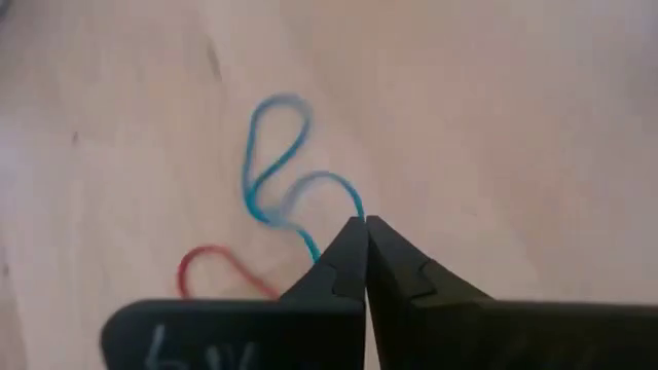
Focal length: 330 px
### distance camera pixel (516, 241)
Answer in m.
The camera is 0.158m from pixel (516, 241).

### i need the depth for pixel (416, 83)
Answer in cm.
Looks like 18.3cm.

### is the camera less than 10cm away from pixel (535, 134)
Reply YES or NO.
NO

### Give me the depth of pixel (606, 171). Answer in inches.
Around 6.5in.

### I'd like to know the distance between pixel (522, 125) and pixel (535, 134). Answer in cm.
roughly 0.7cm

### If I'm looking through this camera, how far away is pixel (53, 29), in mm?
About 206mm from the camera.

